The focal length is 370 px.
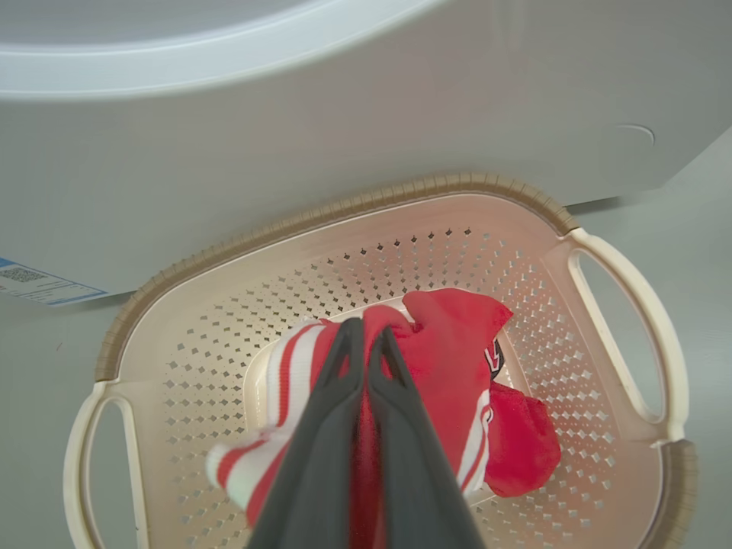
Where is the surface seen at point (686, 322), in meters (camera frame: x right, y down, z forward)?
(0.327, 0.048, 0.365)

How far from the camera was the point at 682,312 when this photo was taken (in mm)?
367

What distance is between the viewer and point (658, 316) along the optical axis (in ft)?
0.503

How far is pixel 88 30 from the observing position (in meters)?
0.145

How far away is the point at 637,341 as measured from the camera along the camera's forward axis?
35.4 centimetres

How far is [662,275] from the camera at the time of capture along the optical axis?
376 millimetres

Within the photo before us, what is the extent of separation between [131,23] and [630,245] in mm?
442

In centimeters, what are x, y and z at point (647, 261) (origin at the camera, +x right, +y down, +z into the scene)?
(29.4, -1.3, 37.9)

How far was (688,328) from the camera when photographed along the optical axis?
0.363 m

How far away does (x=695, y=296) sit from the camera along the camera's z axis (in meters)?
0.371

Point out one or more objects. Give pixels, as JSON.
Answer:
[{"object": "basket", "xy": [341, 210]}, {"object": "jersey", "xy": [452, 343]}]

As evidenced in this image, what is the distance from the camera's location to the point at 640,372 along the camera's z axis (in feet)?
1.114
